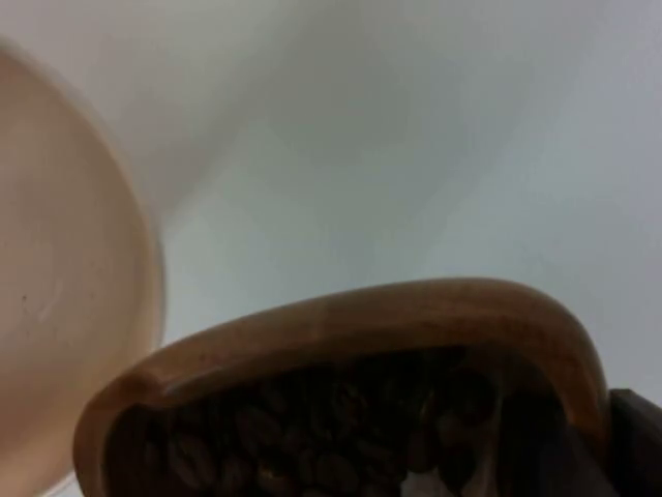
Give the depth of pixel column 158, row 125 relative to the camera. Answer: 30.4 cm
Taking depth into account, what's the distance between pixel column 201, row 124 and pixel column 445, row 189? Answer: 12.7 cm
Next, the distance between pixel column 529, row 185 and pixel column 469, row 48. Answer: 7.7 cm
I'd like the distance from the camera to pixel column 142, row 165. Answer: 30.4 cm
Looking at this photo, what's the depth of pixel column 615, row 161? Answer: 33.9 cm
distance camera pixel column 201, row 124 Answer: 30.7 cm
